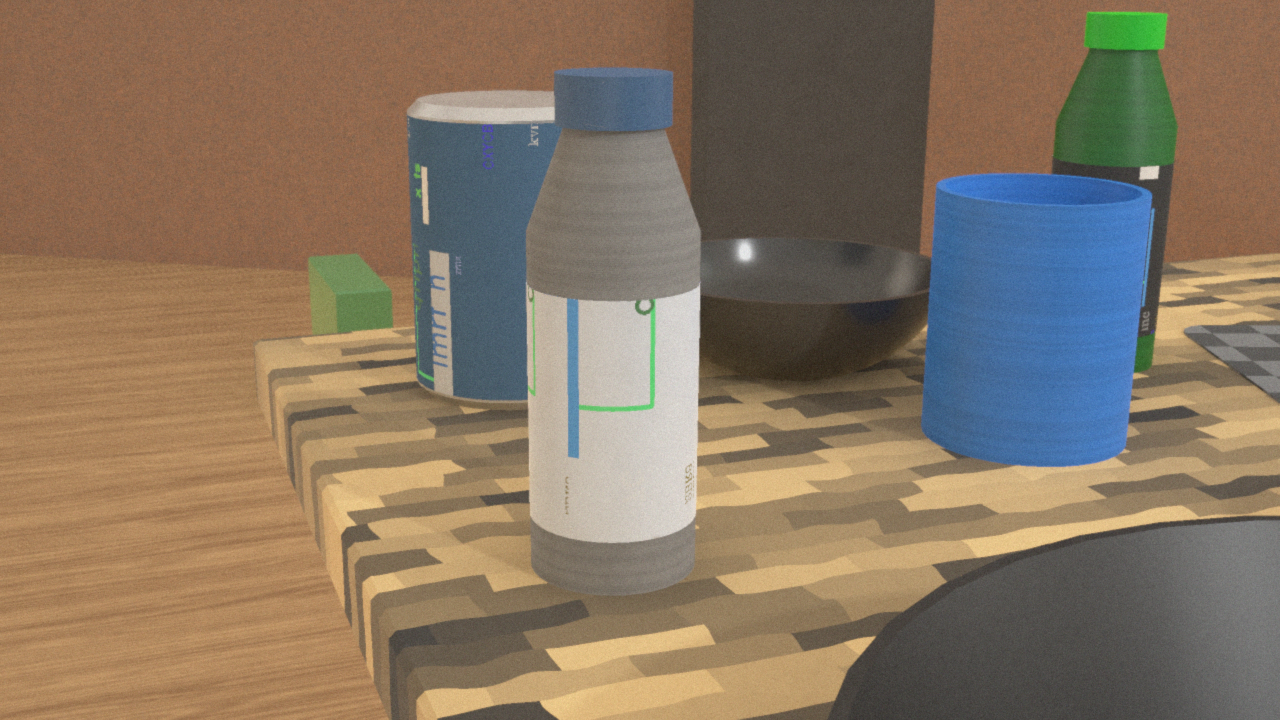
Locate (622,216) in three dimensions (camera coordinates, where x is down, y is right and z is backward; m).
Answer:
(-0.035, -0.004, -0.351)

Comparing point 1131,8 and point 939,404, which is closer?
point 939,404

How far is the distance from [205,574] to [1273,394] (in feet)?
5.02

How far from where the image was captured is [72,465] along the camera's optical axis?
221.0 cm

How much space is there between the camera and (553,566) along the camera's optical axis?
14.95 inches

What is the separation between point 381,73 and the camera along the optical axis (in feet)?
11.07

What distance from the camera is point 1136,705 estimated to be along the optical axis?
292 millimetres

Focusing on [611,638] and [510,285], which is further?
[510,285]

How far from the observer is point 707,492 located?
17.63 inches

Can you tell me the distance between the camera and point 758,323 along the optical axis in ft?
1.73

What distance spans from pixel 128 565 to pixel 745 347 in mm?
1514

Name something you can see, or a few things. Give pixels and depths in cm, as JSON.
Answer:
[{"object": "bowl", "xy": [808, 326], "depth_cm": 52.5}]

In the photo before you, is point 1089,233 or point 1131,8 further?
point 1131,8

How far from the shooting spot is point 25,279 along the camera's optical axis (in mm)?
3449

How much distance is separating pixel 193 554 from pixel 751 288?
4.710 feet

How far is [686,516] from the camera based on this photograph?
38.1 centimetres

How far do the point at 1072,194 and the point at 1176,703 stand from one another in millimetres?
254

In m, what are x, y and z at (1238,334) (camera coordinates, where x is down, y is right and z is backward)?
(-0.011, 0.265, -0.634)
